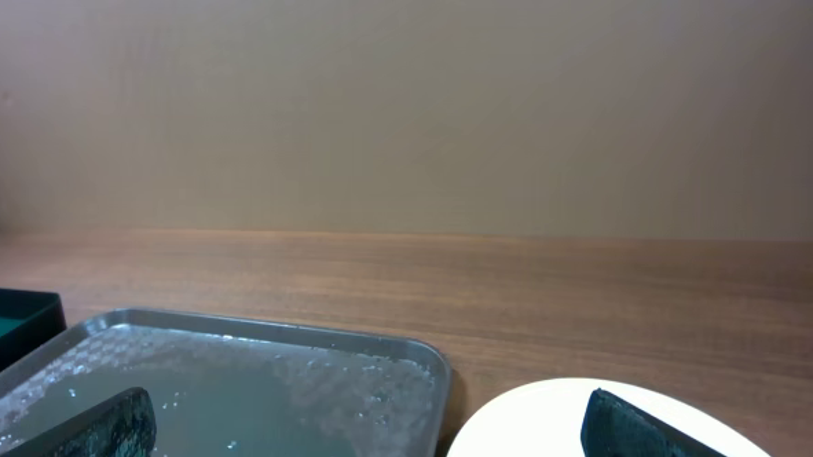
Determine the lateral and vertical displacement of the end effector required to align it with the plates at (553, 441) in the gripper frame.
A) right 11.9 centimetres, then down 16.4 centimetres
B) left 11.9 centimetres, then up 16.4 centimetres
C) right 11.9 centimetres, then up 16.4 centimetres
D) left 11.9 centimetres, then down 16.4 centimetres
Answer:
A)
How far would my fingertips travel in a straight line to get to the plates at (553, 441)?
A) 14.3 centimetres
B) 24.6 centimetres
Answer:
B)
